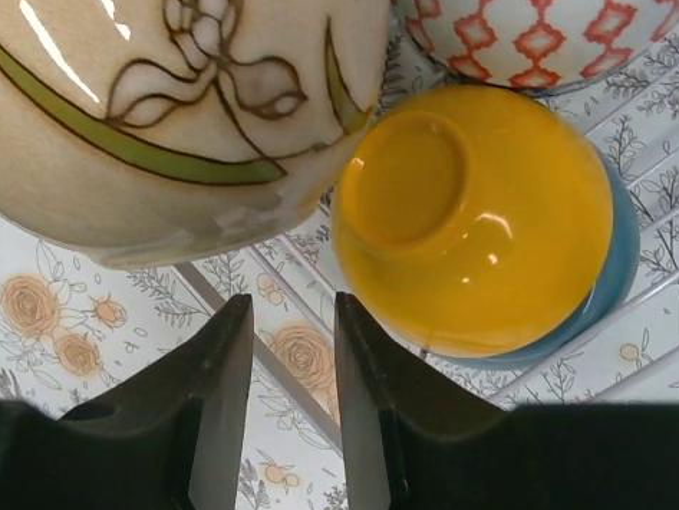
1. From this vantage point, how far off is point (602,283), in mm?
Depth: 219 mm.
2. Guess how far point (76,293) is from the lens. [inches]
Depth: 12.7 in.
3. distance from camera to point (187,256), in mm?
About 122 mm.
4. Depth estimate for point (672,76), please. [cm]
Its depth is about 24.7 cm.
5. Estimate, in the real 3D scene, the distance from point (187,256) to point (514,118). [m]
Best guess: 0.129 m.
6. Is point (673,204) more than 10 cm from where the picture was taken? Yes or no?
yes
